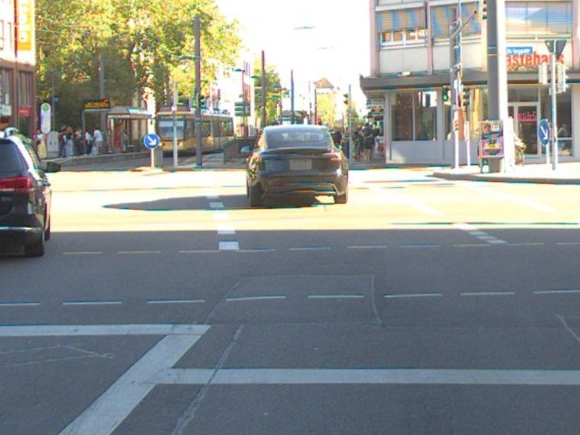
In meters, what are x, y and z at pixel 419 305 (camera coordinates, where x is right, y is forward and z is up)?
(1.06, 11.30, -0.70)

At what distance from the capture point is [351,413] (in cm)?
718

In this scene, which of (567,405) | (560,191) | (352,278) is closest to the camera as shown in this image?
(567,405)

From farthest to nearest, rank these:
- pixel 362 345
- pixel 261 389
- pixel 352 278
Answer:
pixel 352 278
pixel 362 345
pixel 261 389

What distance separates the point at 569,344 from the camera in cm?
927

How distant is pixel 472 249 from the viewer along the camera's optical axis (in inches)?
653

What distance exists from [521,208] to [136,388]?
53.8ft

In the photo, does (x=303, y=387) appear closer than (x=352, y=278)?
Yes

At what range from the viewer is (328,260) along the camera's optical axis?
15241 millimetres

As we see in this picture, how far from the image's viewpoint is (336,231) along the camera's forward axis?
19855 millimetres

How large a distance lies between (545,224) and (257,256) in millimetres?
5899

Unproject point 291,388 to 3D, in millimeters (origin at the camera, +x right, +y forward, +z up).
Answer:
(18, 7837, -916)

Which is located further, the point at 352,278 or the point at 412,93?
the point at 412,93

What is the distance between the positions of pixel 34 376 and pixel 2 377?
0.81 ft

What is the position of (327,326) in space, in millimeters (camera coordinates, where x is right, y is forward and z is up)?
(280, 10188, -761)

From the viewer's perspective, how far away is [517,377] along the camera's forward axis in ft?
26.4

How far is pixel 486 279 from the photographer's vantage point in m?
13.2

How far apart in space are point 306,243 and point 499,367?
9.36 m

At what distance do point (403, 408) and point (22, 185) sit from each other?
358 inches

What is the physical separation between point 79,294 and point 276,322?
2756 mm

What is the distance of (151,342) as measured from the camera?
9.54 m

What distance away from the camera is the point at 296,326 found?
1021 cm

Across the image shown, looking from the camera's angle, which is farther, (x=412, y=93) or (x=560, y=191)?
(x=412, y=93)
